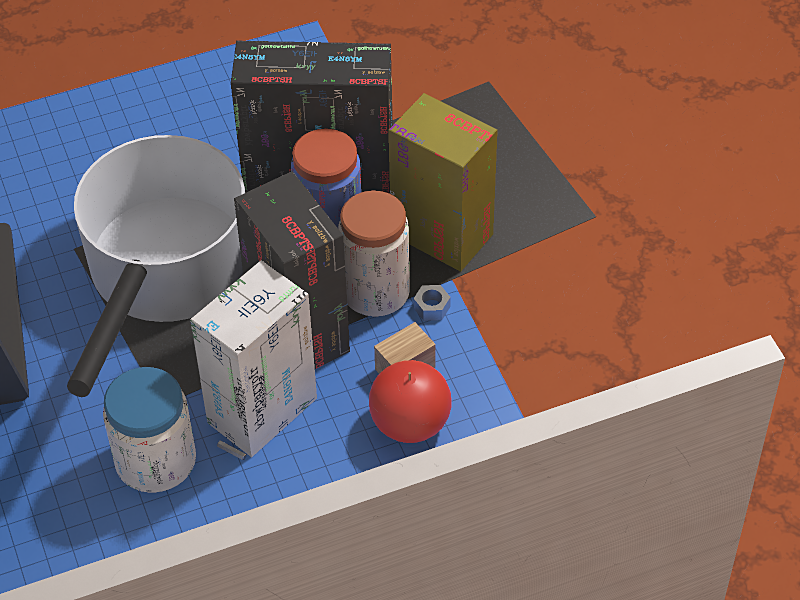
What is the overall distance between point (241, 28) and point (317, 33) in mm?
1046

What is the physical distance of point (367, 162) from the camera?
6.299 ft

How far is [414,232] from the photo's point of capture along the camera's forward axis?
1.949 m

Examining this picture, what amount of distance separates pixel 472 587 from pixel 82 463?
24.52 inches

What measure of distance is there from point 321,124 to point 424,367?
271 millimetres

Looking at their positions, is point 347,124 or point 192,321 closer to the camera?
point 192,321

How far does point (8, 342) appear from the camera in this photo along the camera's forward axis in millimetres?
1886

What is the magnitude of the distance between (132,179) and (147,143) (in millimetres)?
50

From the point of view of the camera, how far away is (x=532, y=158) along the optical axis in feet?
6.698

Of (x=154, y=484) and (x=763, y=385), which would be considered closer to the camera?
(x=763, y=385)

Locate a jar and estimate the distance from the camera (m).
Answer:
(375,253), 1.828 m

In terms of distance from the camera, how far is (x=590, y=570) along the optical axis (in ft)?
4.425

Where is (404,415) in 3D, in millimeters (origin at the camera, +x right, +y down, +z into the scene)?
(4, 108, 1770)

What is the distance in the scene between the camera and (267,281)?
173.0 cm

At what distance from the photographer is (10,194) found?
2.021m

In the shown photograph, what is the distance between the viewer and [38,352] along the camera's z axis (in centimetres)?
189.3

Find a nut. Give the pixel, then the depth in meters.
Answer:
(432, 295), 1.921 meters

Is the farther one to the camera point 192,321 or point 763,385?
point 192,321

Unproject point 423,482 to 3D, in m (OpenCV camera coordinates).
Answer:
(0.014, 0.112, 1.170)
